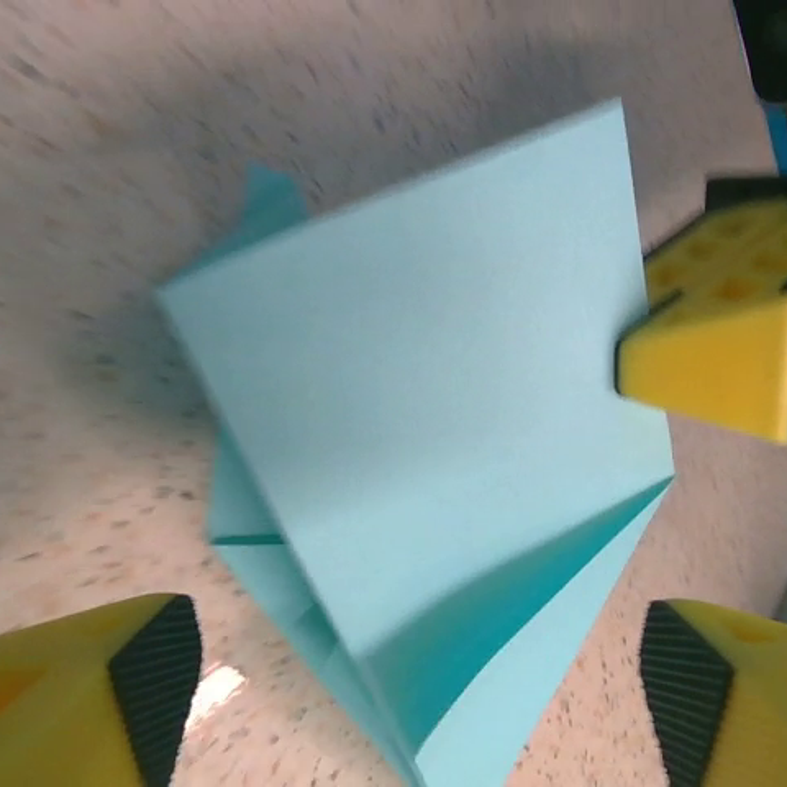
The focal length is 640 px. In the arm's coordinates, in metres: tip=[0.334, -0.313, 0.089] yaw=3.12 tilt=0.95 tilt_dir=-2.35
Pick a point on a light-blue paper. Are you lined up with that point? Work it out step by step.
Light-blue paper: at (438, 491)
Where the gripper would land if it went straight down: (197, 578)
Error right in the image ≈ 0.031 m
Error up in the image ≈ 0.021 m
Image right, in the arm's axes = (cos(yaw), sin(yaw)) = (cos(3.12), sin(3.12)) = (-1.000, 0.022)
Image up, in the arm's axes = (-sin(yaw), cos(yaw)) = (-0.022, -1.000)
Move = error right · image right + error up · image up = 0.031 · (-1.000, 0.022) + 0.021 · (-0.022, -1.000) = (-0.031, -0.020) m
Target = tip + move = (0.334, -0.313) + (-0.031, -0.020) = (0.303, -0.333) m
Distance to move = √((-0.031)² + (-0.020)²) = 0.037 m
Lined up (within 0.02 m)? 0.037 ≥ 0.02, so no
